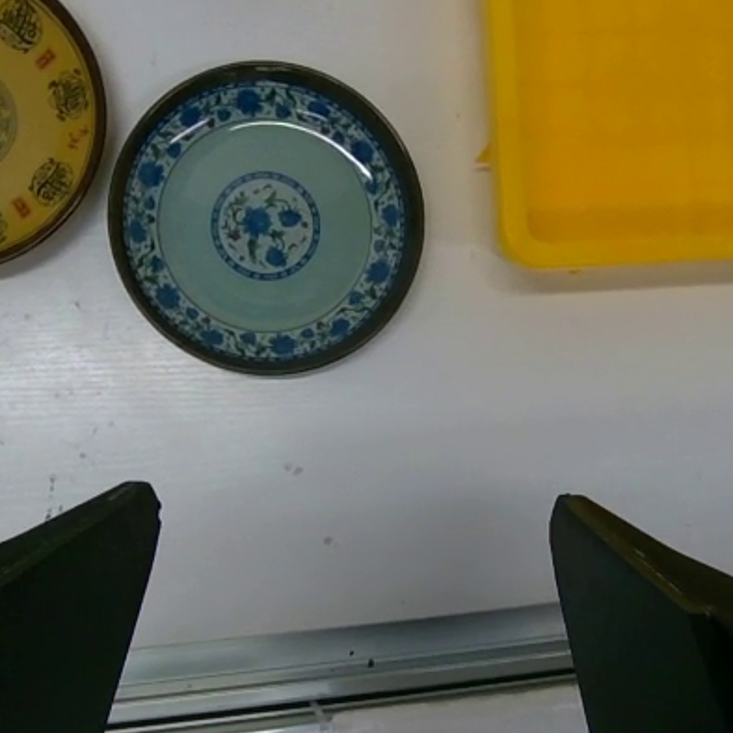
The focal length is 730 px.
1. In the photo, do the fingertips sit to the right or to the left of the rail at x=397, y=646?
left
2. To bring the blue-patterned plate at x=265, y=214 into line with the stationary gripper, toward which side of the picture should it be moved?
right
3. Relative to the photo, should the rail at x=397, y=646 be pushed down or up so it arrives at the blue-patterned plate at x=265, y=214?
up
